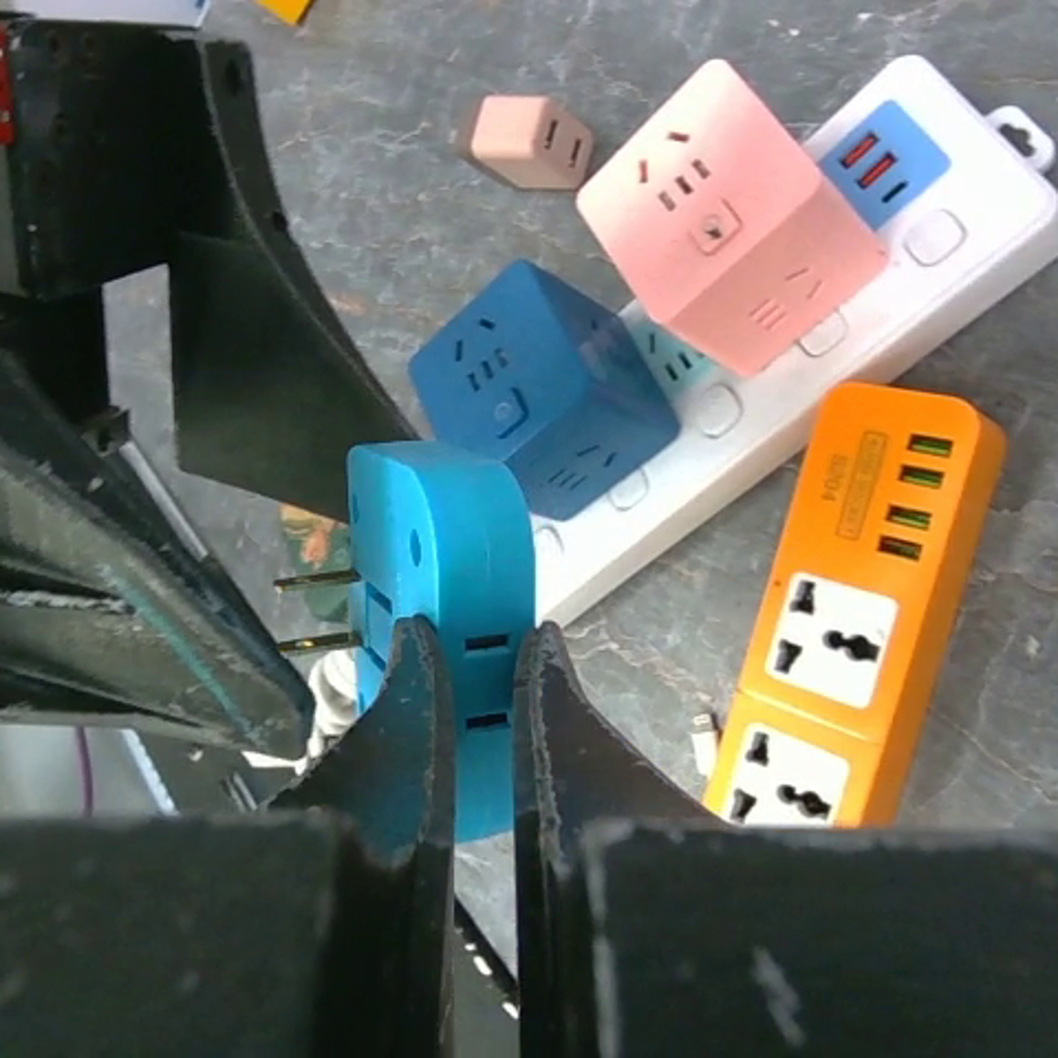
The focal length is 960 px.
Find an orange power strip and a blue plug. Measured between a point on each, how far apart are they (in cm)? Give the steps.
Orange power strip: pixel (907, 452), depth ≈ 28.1 cm
Blue plug: pixel (536, 386), depth ≈ 29.7 cm
Gap across the image ≈ 11.1 cm
Depth gap = 29.7 − 28.1 = 1.6 cm
Straight-line distance = √(gap across the image² + depth gap²) = √(11.1² + 1.6²) = 11.2 cm
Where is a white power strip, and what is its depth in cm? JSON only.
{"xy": [977, 232], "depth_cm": 27.7}
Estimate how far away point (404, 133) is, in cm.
49.0
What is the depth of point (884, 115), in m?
0.298
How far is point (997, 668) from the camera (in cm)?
28.6
